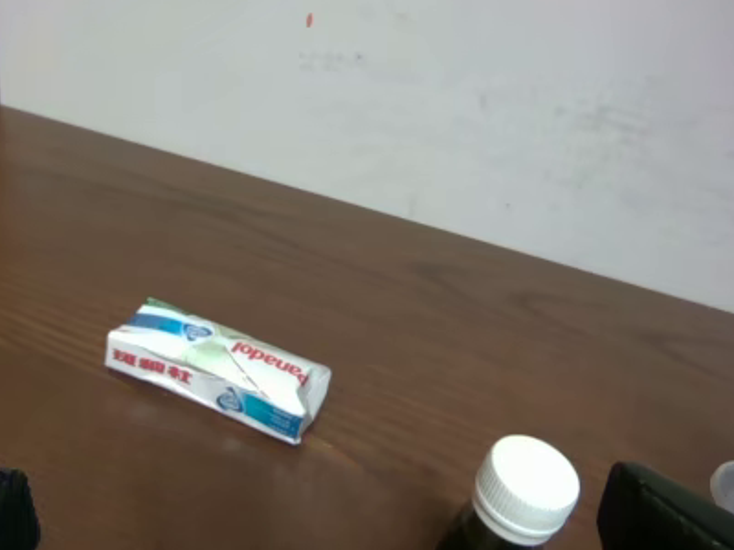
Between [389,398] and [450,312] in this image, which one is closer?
[389,398]

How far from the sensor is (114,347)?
325 millimetres

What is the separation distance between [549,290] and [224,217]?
0.995 feet

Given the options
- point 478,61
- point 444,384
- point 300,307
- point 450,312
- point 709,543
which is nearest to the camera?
point 709,543

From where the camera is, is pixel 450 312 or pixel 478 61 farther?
pixel 478 61

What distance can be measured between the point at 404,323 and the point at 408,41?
260 mm

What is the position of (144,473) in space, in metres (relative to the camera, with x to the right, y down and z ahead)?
(-0.111, 0.099, 0.285)

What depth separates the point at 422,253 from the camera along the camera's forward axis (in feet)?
1.850

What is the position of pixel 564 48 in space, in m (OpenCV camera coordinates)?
(0.164, -0.191, 0.524)

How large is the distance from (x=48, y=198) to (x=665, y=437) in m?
0.515

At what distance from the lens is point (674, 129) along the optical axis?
538 millimetres

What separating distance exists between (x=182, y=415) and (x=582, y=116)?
0.425 metres

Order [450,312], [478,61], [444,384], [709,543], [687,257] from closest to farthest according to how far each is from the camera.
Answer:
[709,543] < [444,384] < [450,312] < [478,61] < [687,257]

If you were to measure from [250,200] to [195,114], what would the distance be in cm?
11.7

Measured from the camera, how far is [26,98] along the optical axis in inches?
25.00

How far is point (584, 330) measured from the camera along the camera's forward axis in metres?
0.511

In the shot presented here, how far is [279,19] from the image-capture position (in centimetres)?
55.2

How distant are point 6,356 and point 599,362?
0.414 meters

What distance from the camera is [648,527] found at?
77mm

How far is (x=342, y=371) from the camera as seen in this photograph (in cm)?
39.1

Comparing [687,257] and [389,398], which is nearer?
[389,398]

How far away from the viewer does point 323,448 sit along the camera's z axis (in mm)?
330

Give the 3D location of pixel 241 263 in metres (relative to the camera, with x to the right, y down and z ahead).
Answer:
(-0.103, -0.010, 0.478)
